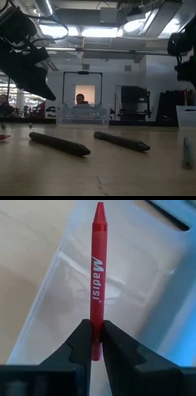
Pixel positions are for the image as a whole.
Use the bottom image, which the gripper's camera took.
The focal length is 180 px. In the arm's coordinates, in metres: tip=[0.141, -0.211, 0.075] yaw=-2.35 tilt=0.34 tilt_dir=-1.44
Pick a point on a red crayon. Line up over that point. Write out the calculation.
Red crayon: at (98, 264)
Going straight down, the gripper lands at: (68, 306)
Offset right in the image ≈ -0.004 m
Offset up in the image ≈ 0.037 m
Image right, in the arm's axes = (cos(yaw), sin(yaw)) = (cos(-2.35), sin(-2.35)) = (-0.703, -0.711)
Image up, in the arm's axes = (-sin(yaw), cos(yaw)) = (0.711, -0.703)
Move = offset right * image right + offset up * image up = -0.004 * (-0.703, -0.711) + 0.037 * (0.711, -0.703) = (0.029, -0.023) m
New position = tip + move = (0.141, -0.211) + (0.029, -0.023) = (0.170, -0.234) m
Distance to move = sqrt(0.029^2 + (-0.023)^2) = 0.037 m
Lined up before moving (within 0.02 m)? 0.037 >= 0.02, so no
